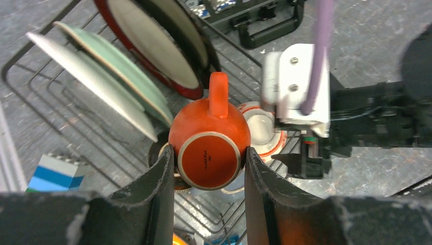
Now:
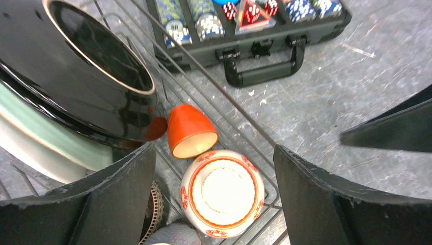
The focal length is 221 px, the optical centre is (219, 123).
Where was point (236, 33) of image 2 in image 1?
[244, 1]
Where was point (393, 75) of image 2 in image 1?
[381, 16]
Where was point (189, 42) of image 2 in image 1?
[208, 16]
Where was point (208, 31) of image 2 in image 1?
[222, 4]
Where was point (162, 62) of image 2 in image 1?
hidden
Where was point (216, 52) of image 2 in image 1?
[231, 21]
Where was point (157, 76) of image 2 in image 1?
hidden
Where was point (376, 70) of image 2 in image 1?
[367, 13]
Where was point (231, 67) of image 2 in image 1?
[244, 32]
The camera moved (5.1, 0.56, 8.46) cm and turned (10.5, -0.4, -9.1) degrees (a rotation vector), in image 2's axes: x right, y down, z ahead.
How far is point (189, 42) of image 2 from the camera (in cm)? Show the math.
In image 1: (208, 16)
Lens distortion: small
Without the rotation = (208, 16) rotated by (-10.5, 0.4, 9.1) degrees = (223, 62)
Parallax in x = 223 - 189 = 34 px
Pixels from centre = 223 - 219 = 4 px
Depth = (focal length * move right - pixels from centre * move ahead) / parallax = (221 * 5.1 - 4 * 8.46) / 34 = (1127.1 - 33.84) / 34 = 1093.26 / 34 = 32.2 cm
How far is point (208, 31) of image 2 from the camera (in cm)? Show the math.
In image 1: (222, 4)
Lens distortion: small
Without the rotation = (222, 4) rotated by (-10.5, 0.4, 9.1) degrees = (238, 54)
Parallax in x = 238 - 208 = 30 px
Pixels from centre = 238 - 219 = 19 px
Depth = (focal length * move right - pixels from centre * move ahead) / parallax = (221 * 5.1 - 19 * 8.46) / 30 = (1127.1 - 160.74) / 30 = 966.36 / 30 = 32.2 cm
